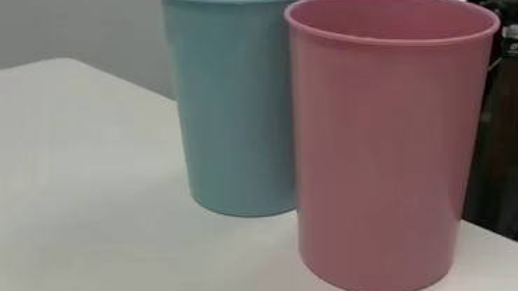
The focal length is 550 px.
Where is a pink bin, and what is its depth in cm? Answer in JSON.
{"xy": [385, 115], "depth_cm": 38.4}
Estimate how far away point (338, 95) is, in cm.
38.9
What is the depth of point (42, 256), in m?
0.51
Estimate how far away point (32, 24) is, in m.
1.43
